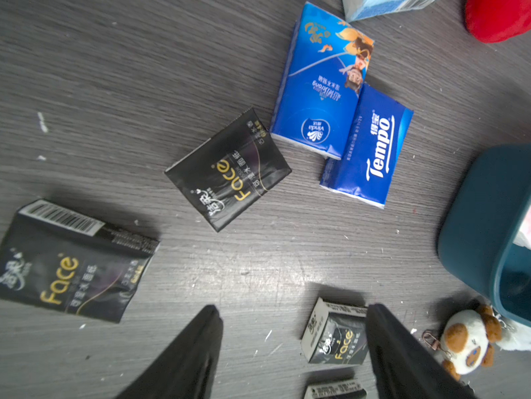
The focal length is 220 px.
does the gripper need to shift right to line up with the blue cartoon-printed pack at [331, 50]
Yes
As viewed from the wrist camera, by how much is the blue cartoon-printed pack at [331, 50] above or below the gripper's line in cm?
9.9 up
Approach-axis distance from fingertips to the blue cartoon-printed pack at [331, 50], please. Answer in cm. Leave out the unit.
9.4
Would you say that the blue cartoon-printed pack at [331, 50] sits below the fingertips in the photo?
No
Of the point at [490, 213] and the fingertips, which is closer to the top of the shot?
The point at [490, 213]
